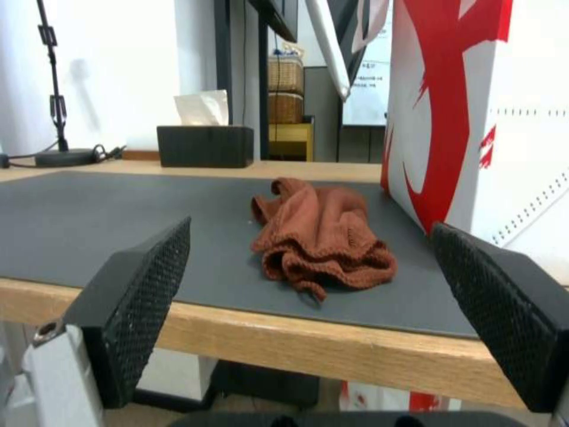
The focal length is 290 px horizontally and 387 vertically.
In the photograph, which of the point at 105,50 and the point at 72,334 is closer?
the point at 72,334

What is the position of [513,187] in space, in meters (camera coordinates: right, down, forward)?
(0.166, -0.015, 0.209)

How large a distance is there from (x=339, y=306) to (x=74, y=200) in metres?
0.439

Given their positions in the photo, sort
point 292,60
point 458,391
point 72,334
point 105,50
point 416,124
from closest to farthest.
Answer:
point 72,334, point 458,391, point 416,124, point 105,50, point 292,60

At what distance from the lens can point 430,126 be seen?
0.276 meters

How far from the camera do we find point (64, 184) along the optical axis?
53.5 centimetres

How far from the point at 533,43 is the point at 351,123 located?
2.118 meters

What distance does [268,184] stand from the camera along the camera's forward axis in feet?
1.788

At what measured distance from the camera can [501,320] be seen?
3.33 inches

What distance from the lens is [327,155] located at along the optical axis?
274.7cm

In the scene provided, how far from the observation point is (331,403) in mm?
1104

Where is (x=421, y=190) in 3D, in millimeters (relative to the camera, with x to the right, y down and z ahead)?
(140, -19, 297)

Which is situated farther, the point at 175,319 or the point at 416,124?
the point at 416,124

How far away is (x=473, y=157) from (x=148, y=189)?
18.99 inches

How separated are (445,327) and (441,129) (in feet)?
0.466

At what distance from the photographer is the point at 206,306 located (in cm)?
19.8

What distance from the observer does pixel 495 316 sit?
8.7cm
